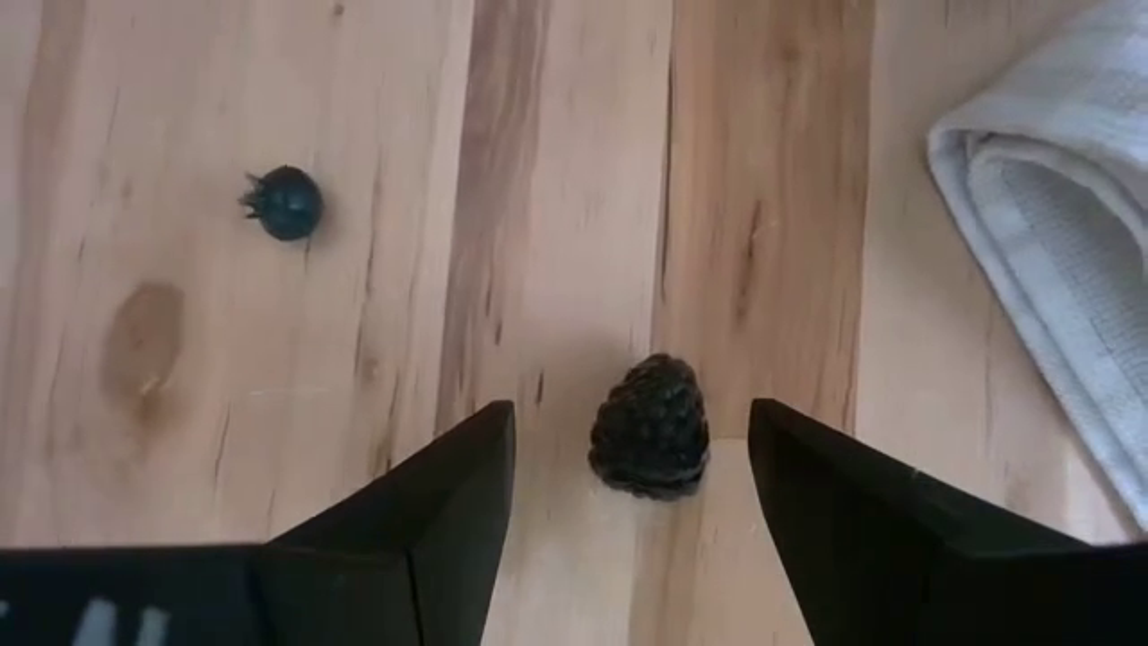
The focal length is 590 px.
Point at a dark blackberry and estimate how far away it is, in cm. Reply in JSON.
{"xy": [650, 426], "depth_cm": 10.5}
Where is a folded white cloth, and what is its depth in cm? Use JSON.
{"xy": [1041, 216], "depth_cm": 11.2}
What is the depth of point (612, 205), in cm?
12.6
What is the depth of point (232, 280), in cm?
12.7
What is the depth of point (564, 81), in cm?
12.8
